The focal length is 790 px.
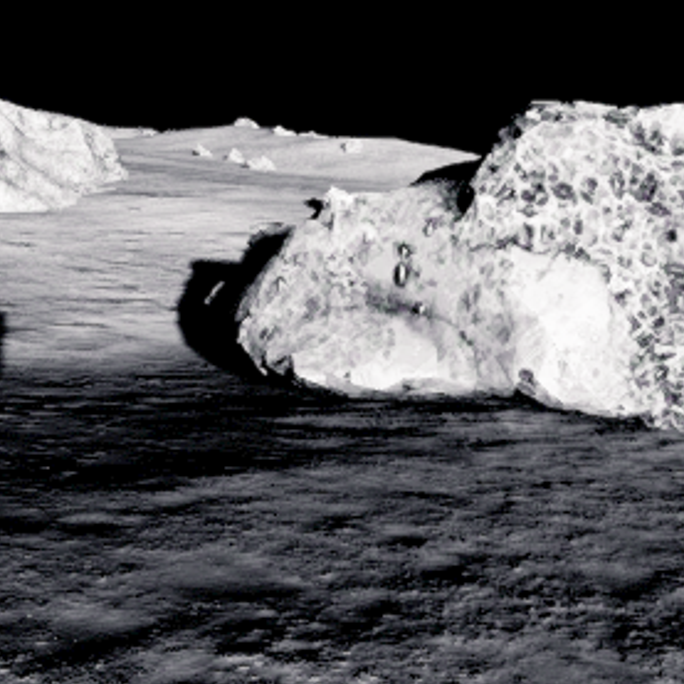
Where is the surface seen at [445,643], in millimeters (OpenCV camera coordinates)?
(1072, 2887, 8067)

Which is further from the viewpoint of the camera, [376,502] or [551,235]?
[551,235]

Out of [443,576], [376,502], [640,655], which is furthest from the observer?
[376,502]

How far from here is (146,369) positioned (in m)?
25.8

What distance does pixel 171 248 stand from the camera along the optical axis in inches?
1853

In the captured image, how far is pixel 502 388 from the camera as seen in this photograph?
16.9 meters

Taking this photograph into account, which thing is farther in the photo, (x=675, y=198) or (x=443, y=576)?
(x=675, y=198)

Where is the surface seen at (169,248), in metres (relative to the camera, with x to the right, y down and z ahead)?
(-9.52, -5.61, 47.06)

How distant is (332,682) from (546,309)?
10124mm

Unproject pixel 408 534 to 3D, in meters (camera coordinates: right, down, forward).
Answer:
(0.97, 2.52, 10.98)

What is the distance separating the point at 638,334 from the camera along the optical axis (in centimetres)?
1606

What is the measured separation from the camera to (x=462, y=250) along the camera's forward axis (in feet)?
57.2

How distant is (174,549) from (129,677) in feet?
9.52

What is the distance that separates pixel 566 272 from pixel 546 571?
7.80 m

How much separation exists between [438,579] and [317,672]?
8.14 feet

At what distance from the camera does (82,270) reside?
137ft

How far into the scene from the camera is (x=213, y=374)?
2508 cm

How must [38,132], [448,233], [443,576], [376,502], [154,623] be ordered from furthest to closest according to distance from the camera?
1. [38,132]
2. [448,233]
3. [376,502]
4. [443,576]
5. [154,623]

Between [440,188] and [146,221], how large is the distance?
36.7 metres

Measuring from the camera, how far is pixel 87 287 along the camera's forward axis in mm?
38859

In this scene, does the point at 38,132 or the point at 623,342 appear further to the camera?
the point at 38,132

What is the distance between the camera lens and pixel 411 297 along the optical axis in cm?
1864

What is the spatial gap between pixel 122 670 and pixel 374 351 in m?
11.4
